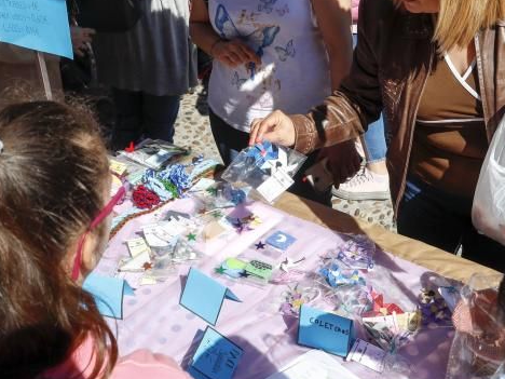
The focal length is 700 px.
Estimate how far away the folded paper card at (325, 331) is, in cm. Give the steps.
Edges: (298, 323), (354, 339)
Real size ≈ 13.7 cm
Apparent size = sqrt((354 - 298)^2 + (339 - 323)^2) = 58 px
Distance = focal length * real size / apparent size = 700 * 13.7 / 58 = 165.3 cm
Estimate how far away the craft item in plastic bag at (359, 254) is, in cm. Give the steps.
Edges: (338, 252), (375, 252)
Real size ≈ 10.2 cm
Apparent size = 375 - 338 = 37 px
Distance = focal length * real size / apparent size = 700 * 10.2 / 37 = 193.0 cm
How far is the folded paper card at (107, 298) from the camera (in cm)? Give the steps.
Edges: (86, 277), (131, 294)
Real size ≈ 12.4 cm
Apparent size = sqrt((131 - 86)^2 + (294 - 277)^2) = 48 px
Distance = focal length * real size / apparent size = 700 * 12.4 / 48 = 180.8 cm
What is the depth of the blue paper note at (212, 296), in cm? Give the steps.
Edges: (189, 270), (236, 301)
Real size ≈ 14.4 cm
Apparent size = sqrt((236 - 189)^2 + (301 - 270)^2) = 56 px
Distance = focal length * real size / apparent size = 700 * 14.4 / 56 = 180.0 cm
